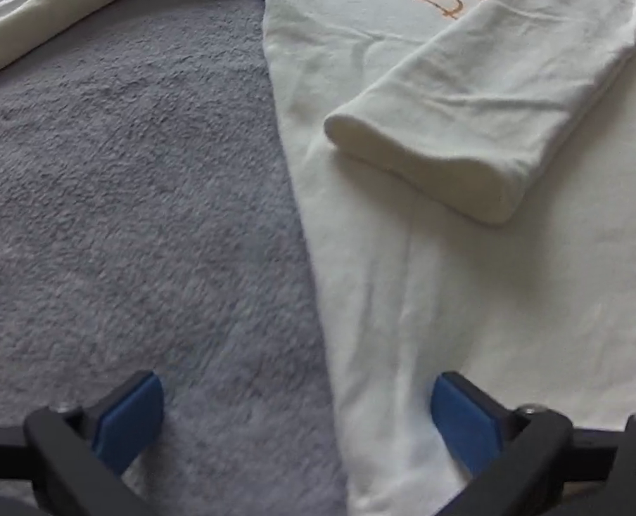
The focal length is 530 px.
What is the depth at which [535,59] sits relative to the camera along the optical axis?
0.26 metres

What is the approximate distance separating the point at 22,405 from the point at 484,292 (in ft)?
0.52

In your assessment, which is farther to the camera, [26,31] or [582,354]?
[26,31]

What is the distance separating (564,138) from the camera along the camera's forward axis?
21.7 cm

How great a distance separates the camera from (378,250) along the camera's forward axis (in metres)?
0.18

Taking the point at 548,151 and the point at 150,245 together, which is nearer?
the point at 150,245

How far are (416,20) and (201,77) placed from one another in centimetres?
13.0

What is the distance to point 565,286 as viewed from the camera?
17.7cm

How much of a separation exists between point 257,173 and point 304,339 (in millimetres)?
77

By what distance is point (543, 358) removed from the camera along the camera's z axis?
160 millimetres

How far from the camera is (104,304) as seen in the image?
168 mm

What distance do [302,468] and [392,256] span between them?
0.08 m

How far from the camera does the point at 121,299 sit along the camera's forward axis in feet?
0.56

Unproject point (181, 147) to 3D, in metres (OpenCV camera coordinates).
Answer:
(-0.058, -0.047, 0.216)

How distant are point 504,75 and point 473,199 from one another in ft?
0.33

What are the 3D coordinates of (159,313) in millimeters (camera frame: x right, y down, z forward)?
(-52, 19, 168)

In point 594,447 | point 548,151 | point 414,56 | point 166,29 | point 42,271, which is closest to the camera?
point 594,447

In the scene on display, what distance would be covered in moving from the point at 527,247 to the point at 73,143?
0.20 metres

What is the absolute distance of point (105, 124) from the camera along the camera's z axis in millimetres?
222

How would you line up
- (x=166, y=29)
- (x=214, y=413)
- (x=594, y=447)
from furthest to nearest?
1. (x=166, y=29)
2. (x=214, y=413)
3. (x=594, y=447)

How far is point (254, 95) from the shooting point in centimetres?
23.7

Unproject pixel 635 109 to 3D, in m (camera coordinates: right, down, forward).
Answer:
(0.180, -0.083, 0.249)

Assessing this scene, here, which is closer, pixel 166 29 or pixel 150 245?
pixel 150 245
